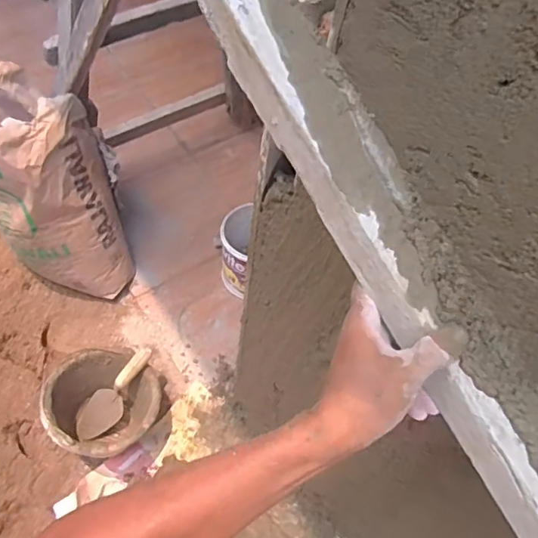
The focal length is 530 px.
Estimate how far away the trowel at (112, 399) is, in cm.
124.9
